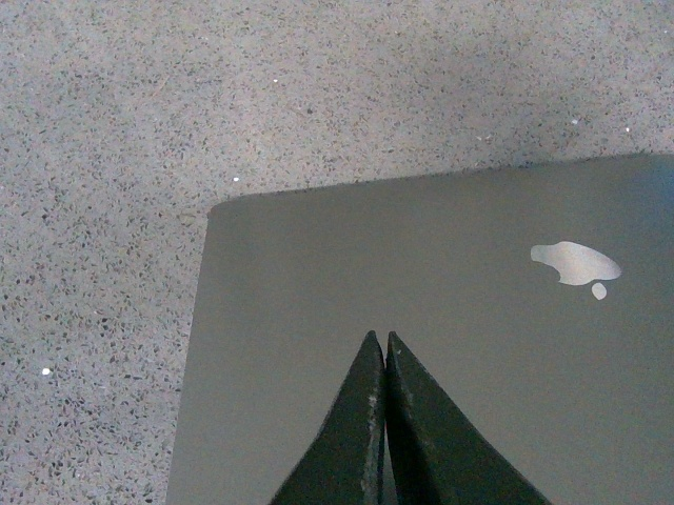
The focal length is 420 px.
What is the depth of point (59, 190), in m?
0.235
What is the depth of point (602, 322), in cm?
22.9
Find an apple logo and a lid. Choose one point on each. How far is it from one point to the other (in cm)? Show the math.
Apple logo: pixel (573, 263), depth ~ 24.2 cm
Lid: pixel (442, 347), depth ~ 21.8 cm
Difference in the image plane ~ 9.3 cm
Depth difference = 24.2 - 21.8 = 2.4 cm
Distance = sqrt(difference in the image plane**2 + depth difference**2) = sqrt(9.3**2 + 2.4**2) = 9.6 cm
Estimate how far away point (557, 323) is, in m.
0.226
